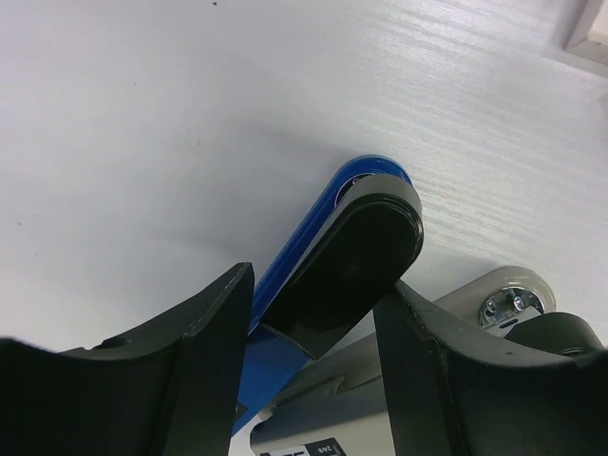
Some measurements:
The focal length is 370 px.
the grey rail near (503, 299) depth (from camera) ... 0.167 m
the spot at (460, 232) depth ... 0.166 m
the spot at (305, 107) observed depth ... 0.158 m
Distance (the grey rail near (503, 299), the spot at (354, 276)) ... 0.091 m
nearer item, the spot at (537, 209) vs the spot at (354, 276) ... the spot at (354, 276)
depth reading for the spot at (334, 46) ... 0.151 m
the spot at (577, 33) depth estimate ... 0.144 m
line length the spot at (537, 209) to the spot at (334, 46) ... 0.112 m
